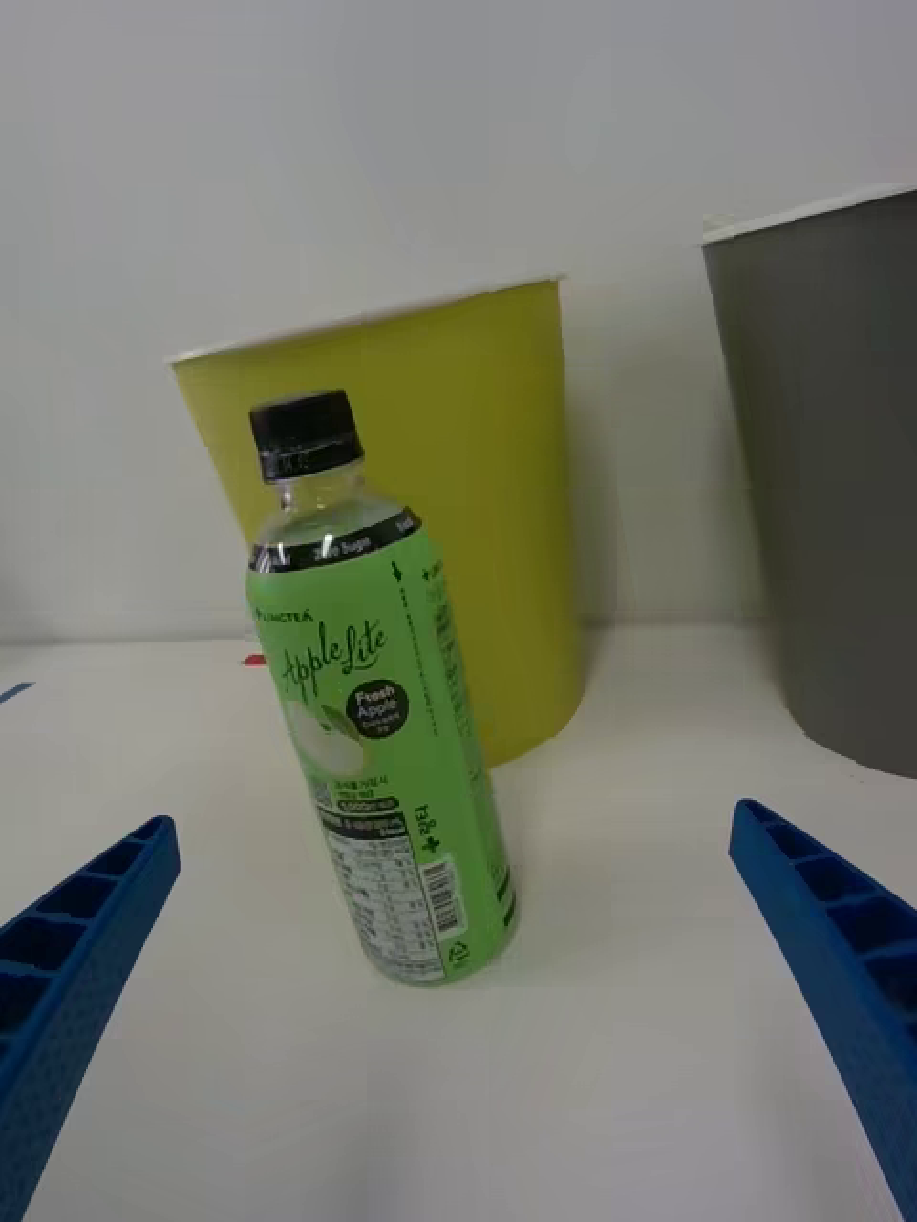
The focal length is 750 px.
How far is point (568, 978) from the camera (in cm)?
26.1
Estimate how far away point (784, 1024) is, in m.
0.229
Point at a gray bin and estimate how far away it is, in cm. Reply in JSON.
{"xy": [820, 340], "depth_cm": 26.3}
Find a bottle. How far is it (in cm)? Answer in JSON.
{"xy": [354, 625], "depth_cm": 21.4}
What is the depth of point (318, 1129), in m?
0.228
